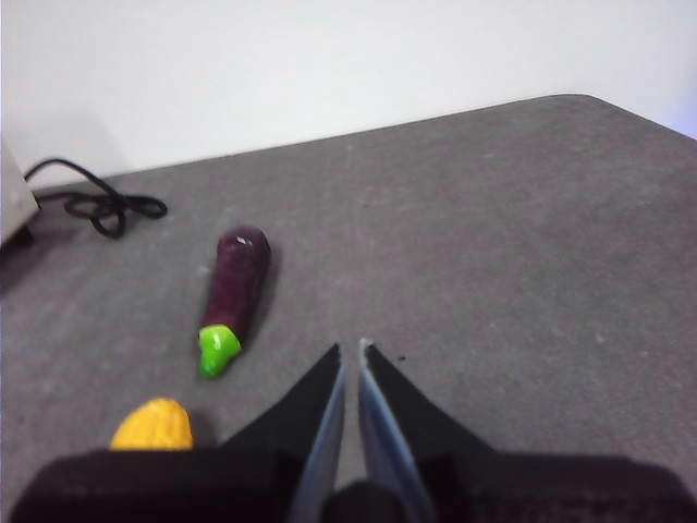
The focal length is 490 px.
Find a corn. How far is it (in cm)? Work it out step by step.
Position in the image: (158, 425)
Opposite edges: (121, 423), (188, 423)
Apparent size = 188 - 121 = 67 px
True size ~ 3.3 cm
Depth = focal length * true size / apparent size = 490 * 3.3 / 67 = 24.1 cm
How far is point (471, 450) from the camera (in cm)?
7.9
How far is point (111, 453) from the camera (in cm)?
5.6
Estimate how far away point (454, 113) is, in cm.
76.7
